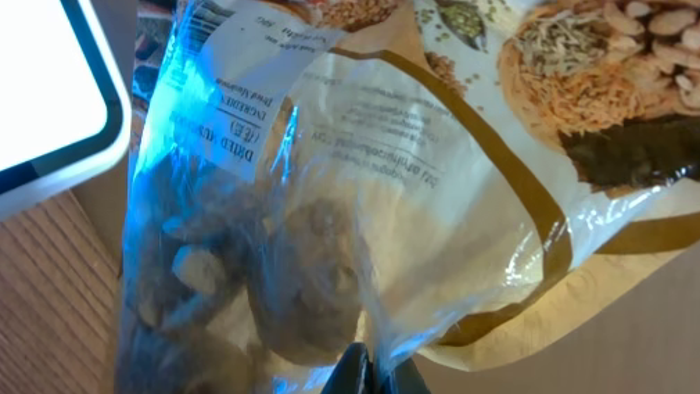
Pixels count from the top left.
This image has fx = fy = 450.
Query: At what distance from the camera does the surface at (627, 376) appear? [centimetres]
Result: 33.9
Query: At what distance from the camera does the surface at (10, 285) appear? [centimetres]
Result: 21.6
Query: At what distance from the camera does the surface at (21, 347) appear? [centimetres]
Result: 21.5
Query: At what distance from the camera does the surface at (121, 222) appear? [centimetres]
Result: 27.7
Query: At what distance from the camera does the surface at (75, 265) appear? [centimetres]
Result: 25.5
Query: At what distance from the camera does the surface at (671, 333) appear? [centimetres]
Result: 31.3
